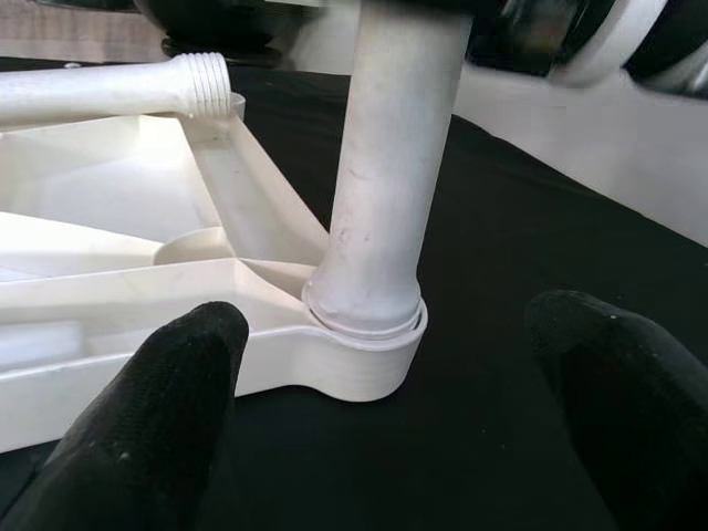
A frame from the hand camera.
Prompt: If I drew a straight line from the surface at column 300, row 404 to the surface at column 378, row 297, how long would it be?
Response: 6.4 cm.

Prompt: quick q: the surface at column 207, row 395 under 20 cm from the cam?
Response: Yes.

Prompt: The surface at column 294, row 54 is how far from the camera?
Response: 93.7 cm.

